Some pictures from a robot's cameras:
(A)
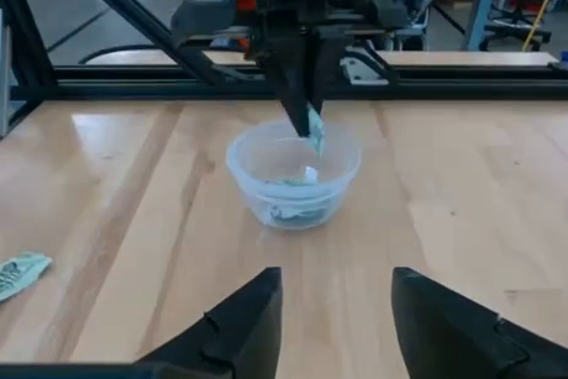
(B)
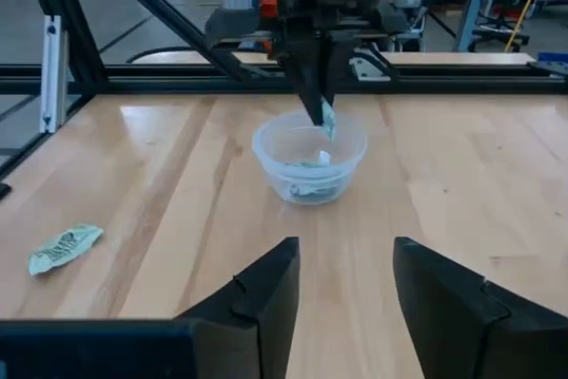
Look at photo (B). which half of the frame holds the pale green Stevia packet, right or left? Left
